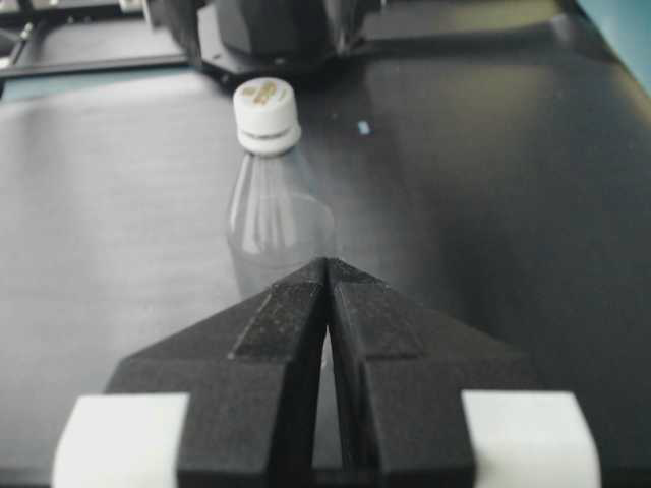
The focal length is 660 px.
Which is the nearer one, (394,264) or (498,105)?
(394,264)

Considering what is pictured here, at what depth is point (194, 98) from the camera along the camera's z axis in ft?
1.611

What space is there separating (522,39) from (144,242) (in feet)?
1.138

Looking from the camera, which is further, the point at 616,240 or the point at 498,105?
the point at 498,105

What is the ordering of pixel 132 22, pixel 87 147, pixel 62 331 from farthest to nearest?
pixel 132 22
pixel 87 147
pixel 62 331

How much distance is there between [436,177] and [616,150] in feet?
0.393

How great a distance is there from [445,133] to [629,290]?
0.542 feet

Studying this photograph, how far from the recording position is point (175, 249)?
378 millimetres

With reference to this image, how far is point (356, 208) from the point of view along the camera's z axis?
393 millimetres

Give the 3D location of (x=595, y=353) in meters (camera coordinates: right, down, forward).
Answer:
(0.131, 0.048, 0.315)

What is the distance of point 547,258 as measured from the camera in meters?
0.366

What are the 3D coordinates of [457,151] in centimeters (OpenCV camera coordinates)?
(9.0, -6.7, 43.7)

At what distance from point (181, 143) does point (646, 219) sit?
29.5 centimetres

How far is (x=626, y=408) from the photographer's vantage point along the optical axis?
0.291 metres

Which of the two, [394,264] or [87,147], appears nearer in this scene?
[394,264]

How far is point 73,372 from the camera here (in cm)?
32.3

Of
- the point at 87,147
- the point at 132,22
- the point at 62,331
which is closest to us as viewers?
the point at 62,331

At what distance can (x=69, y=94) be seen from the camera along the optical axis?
1.658 ft

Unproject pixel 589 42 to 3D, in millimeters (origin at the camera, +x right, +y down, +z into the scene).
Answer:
(214, -169, 527)

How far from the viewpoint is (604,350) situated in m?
0.316

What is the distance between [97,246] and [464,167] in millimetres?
233

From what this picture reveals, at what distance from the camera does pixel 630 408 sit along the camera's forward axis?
29.1 centimetres

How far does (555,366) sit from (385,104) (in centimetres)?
23.8
